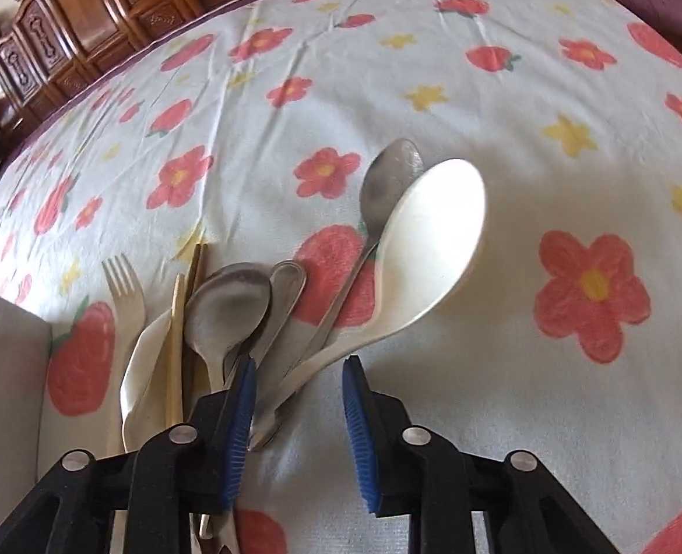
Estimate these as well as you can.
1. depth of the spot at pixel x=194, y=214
7.8 inches
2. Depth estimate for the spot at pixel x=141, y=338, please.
5.7 inches
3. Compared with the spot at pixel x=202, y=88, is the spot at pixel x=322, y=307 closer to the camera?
Yes
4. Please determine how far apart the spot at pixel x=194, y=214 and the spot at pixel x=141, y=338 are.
3.3 inches
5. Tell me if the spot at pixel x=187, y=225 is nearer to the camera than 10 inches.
Yes
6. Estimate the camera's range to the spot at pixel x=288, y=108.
8.6 inches
